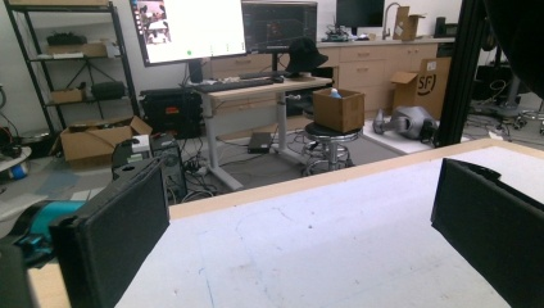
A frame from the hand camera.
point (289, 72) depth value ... 1.76 m
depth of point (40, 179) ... 2.04 m
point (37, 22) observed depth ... 2.44 m
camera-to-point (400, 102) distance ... 2.97 m
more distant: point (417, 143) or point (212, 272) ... Point (417, 143)
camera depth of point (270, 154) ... 2.30 m
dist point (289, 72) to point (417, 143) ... 1.33 m
